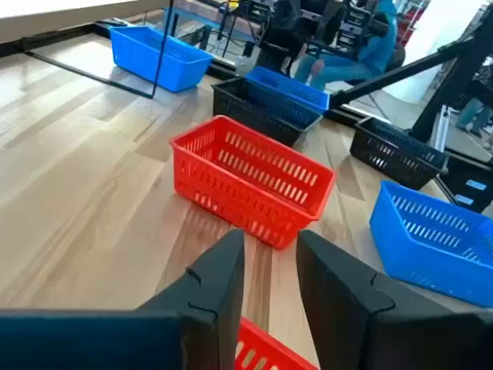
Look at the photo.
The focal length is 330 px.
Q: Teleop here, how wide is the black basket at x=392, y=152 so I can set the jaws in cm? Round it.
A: 15cm
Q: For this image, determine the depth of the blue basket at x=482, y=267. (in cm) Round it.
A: 32cm
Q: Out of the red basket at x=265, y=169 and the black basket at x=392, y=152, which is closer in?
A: The red basket
